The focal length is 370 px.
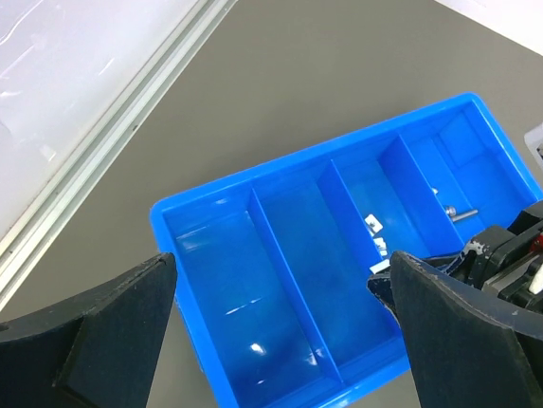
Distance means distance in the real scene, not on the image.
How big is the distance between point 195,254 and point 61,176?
0.189 metres

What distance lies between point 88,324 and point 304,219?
31.9 cm

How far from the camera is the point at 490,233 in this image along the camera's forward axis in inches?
6.72

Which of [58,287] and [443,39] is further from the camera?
[443,39]

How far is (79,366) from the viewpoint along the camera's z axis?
0.080 metres

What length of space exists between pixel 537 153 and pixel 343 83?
0.352 meters

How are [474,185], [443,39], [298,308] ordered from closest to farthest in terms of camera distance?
[298,308] < [474,185] < [443,39]

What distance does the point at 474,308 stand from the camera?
85 mm

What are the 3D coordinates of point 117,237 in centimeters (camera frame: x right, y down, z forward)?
(-15.3, 3.4, 36.9)

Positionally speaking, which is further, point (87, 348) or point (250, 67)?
point (250, 67)

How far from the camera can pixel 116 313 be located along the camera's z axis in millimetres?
97

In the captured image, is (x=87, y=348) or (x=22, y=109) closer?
(x=87, y=348)

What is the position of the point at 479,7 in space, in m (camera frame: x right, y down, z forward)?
(0.299, -0.283, 0.528)

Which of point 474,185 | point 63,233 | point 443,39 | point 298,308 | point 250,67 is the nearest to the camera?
point 298,308

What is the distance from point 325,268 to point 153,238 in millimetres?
177

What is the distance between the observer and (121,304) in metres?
0.101

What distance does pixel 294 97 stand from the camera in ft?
1.487

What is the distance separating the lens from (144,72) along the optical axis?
0.474 m

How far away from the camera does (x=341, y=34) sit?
1.636ft

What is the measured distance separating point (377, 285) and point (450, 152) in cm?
24.6

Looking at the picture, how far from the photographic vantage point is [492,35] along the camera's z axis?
0.537 meters

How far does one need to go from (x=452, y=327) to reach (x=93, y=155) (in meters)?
0.422

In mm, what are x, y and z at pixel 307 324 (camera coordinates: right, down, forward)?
(32, 106, 324)
